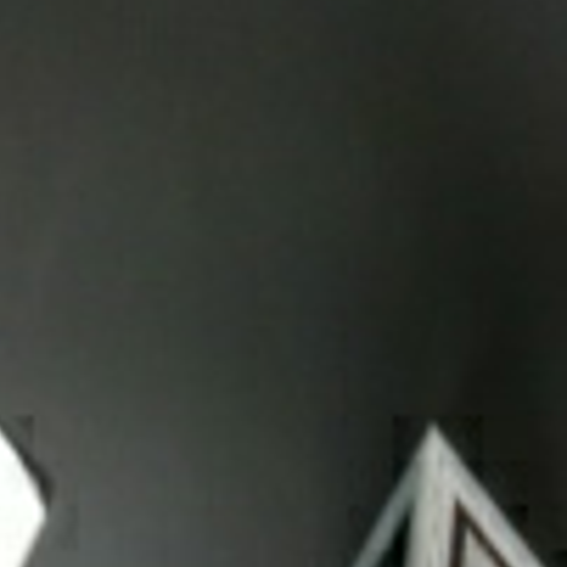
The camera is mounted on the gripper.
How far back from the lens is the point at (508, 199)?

4.8 inches

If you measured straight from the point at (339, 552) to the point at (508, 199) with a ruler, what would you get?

1.8 inches

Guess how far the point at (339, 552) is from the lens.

5.7 inches

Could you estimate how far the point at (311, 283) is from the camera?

5.2 inches

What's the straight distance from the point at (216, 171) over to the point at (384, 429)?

1.3 inches

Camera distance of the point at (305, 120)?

5.0 inches

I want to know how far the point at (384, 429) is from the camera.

5.4 inches

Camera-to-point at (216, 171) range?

5.2 inches

